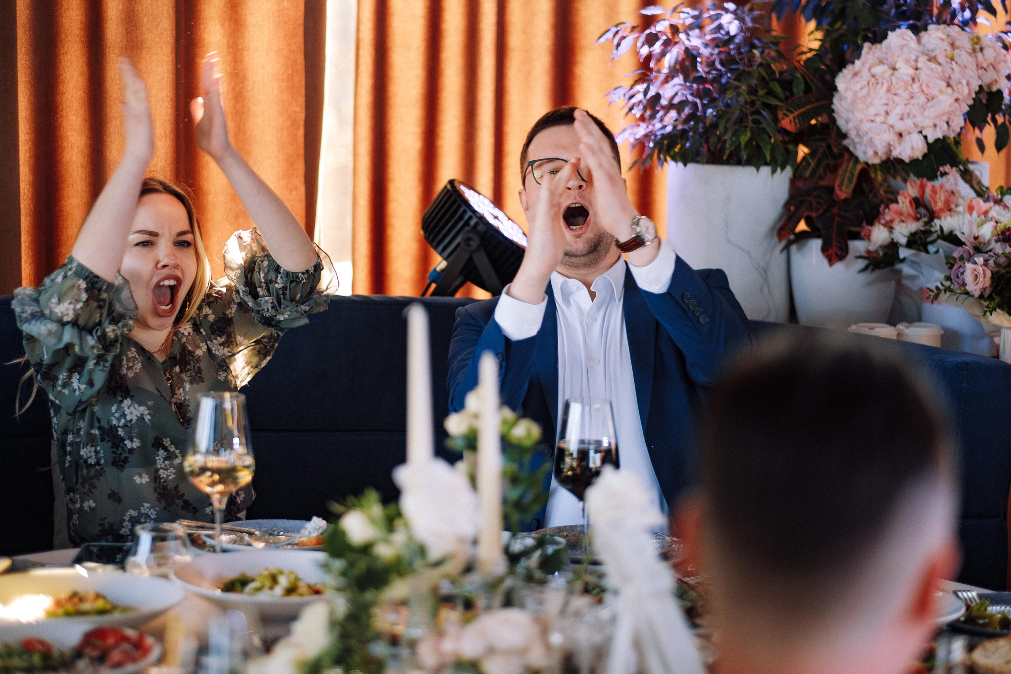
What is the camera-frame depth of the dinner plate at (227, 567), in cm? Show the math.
Edges: (170, 577), (327, 577)
True size across the view ~ 18.6 cm
Apparent size = 327 - 170 = 157 px
Focal length ~ 2350 px
Depth = focal length * true size / apparent size = 2350 * 18.6 / 157 = 278.4 cm
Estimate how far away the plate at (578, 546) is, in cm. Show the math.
Edges: (532, 533), (664, 534)
True size across the view ~ 17.4 cm
Apparent size = sqrt((664 - 532)**2 + (534 - 533)**2) = 132 px
Depth = focal length * true size / apparent size = 2350 * 17.4 / 132 = 309.8 cm
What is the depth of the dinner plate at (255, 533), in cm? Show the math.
Edges: (200, 534), (324, 532)
True size across the view ~ 16.4 cm
Apparent size = sqrt((324 - 200)**2 + (534 - 532)**2) = 124 px
Depth = focal length * true size / apparent size = 2350 * 16.4 / 124 = 310.8 cm
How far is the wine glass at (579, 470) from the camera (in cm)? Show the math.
Edges: (600, 398), (586, 555)
True size across the view ~ 20.1 cm
Apparent size = sqrt((600 - 586)**2 + (555 - 398)**2) = 158 px
Depth = focal length * true size / apparent size = 2350 * 20.1 / 158 = 299.0 cm
